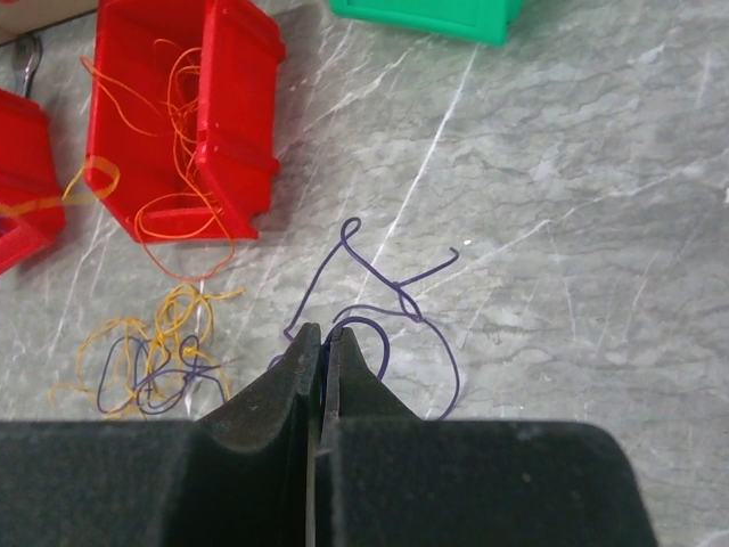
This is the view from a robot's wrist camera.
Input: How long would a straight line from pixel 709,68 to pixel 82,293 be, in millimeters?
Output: About 507 millimeters
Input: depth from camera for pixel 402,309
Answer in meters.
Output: About 0.315 meters
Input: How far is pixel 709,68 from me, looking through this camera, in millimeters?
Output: About 252 millimeters
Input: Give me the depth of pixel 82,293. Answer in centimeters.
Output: About 46.3 centimeters
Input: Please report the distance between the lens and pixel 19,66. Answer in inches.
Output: About 21.1 inches
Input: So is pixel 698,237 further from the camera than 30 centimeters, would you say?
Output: No
